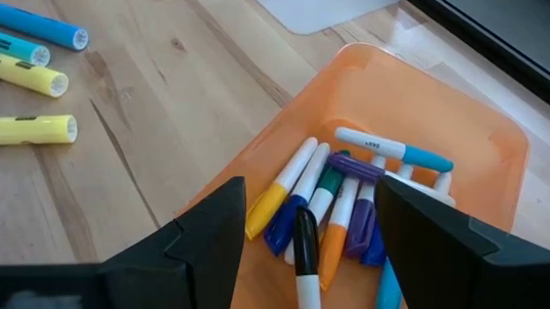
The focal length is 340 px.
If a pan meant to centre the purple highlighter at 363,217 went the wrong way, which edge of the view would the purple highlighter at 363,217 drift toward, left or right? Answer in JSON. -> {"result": "right"}
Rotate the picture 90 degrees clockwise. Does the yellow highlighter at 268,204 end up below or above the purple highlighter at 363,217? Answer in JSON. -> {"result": "above"}
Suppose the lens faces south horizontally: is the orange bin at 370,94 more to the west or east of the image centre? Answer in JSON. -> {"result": "west"}
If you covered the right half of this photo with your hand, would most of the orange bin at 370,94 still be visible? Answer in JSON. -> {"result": "no"}
